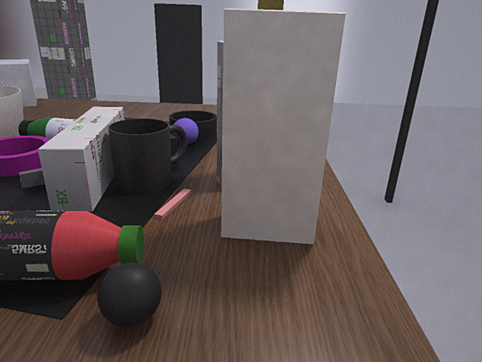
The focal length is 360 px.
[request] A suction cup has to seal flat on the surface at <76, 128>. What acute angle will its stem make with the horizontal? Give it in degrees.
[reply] 90
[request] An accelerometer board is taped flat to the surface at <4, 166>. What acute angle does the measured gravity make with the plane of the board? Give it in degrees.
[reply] 0
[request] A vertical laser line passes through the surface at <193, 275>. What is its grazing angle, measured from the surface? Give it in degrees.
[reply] 90
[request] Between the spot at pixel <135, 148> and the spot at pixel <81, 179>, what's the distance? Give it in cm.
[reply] 7
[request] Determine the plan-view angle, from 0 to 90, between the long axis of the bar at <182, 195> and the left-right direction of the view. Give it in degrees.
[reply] 71
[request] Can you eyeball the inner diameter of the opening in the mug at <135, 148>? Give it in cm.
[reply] 7
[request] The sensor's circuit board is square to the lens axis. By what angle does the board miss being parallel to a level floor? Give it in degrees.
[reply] 66
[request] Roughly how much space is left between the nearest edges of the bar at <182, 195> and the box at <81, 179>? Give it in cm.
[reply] 7
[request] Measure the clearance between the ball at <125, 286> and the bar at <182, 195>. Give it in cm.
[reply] 12
